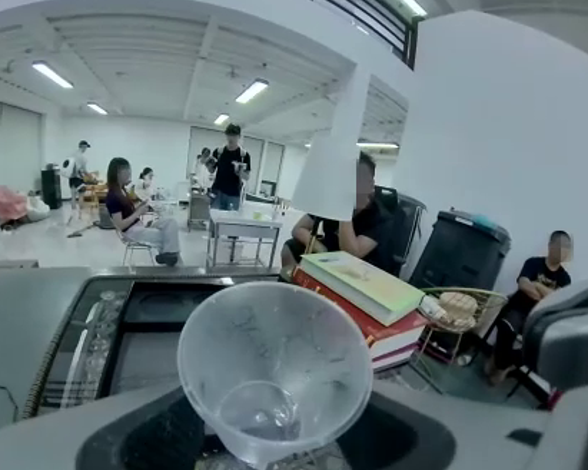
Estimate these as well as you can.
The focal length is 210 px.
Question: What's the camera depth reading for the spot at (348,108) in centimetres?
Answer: 228 cm.

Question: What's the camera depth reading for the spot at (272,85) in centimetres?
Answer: 348 cm.

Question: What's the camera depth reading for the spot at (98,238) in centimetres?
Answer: 260 cm.

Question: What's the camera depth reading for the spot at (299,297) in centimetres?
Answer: 9 cm.

